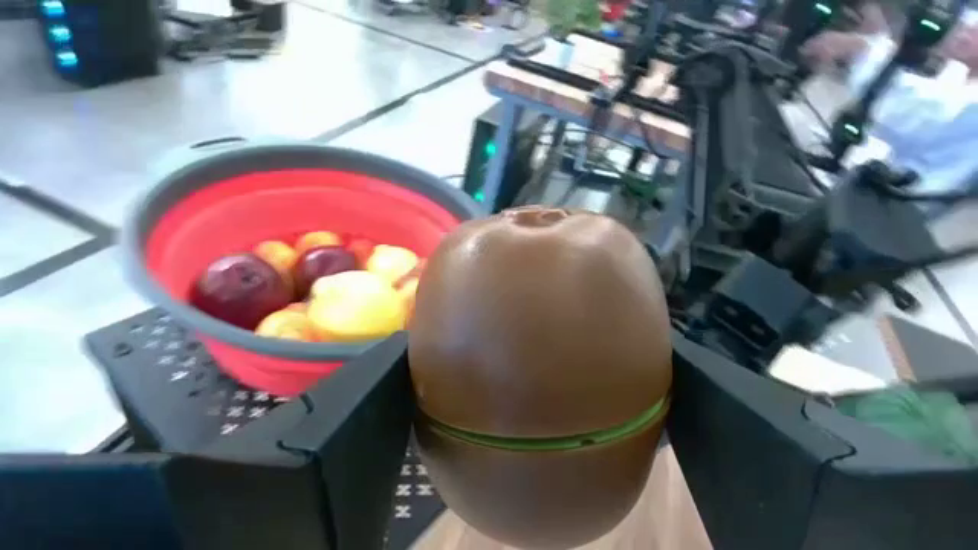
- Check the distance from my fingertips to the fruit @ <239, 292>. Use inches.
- 7.4 inches
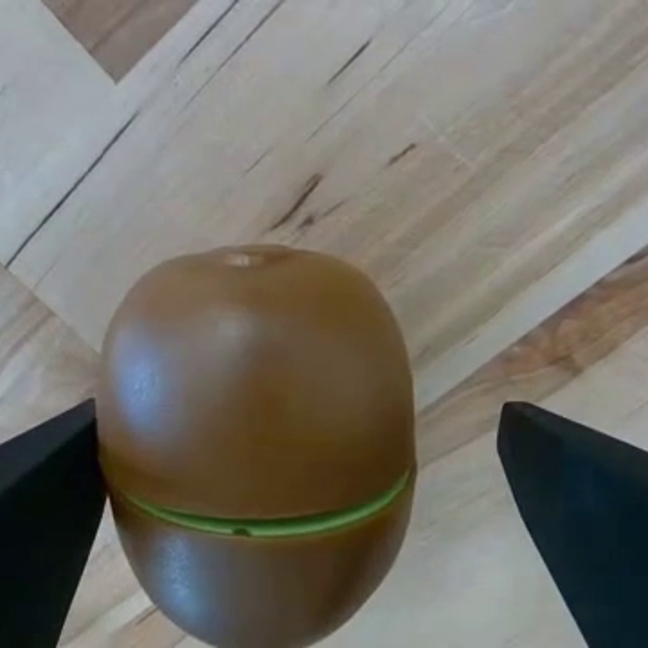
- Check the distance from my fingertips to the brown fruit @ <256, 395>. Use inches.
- 1.2 inches
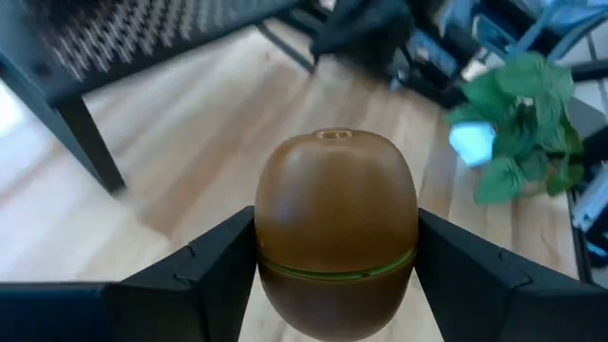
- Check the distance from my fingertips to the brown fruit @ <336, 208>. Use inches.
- 1.3 inches
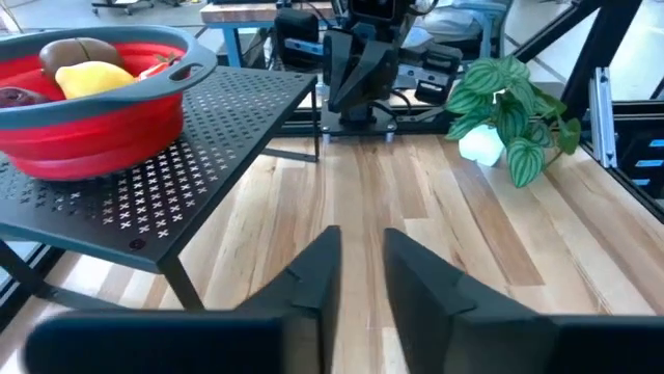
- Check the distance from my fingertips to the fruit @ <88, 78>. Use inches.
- 9.0 inches
